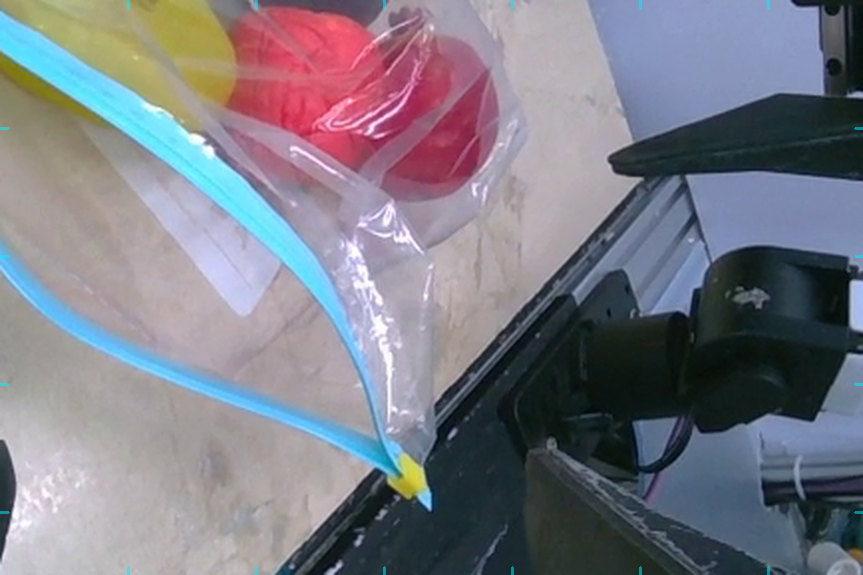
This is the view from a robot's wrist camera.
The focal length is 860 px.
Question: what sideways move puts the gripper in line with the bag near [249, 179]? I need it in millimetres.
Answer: Maybe 8 millimeters left.

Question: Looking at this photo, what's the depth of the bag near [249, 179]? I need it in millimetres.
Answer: Around 220 millimeters.

